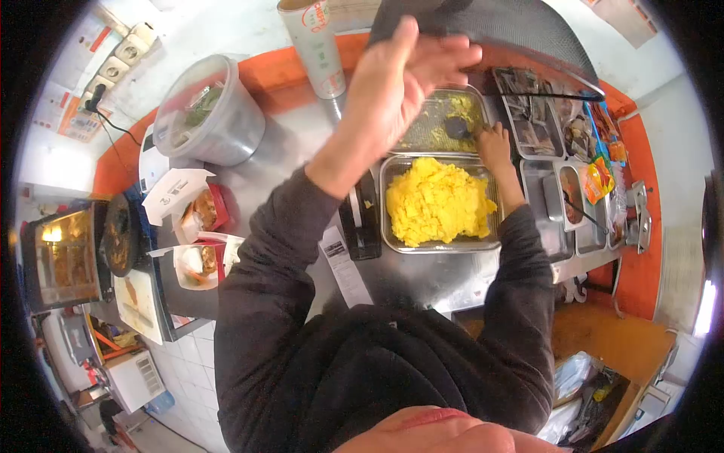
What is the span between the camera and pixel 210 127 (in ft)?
1.075

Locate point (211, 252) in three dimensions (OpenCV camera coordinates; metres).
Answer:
(-0.418, 0.066, 0.507)

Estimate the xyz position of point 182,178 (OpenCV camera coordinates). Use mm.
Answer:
(-463, -122, 424)

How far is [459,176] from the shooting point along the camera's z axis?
0.486 metres

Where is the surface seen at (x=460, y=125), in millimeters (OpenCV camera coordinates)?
(235, -262, 521)

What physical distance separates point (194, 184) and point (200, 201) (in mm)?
73

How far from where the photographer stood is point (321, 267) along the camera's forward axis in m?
0.616

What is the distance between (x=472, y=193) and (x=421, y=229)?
0.139 metres

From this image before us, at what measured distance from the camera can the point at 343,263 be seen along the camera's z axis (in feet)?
1.747

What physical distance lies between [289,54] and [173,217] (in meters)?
0.539

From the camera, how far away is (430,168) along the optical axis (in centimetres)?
47.8

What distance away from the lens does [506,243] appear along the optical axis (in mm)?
352

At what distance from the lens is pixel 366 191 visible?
43.8 centimetres

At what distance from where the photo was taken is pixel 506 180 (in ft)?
1.213

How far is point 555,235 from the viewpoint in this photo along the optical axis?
51.5 cm
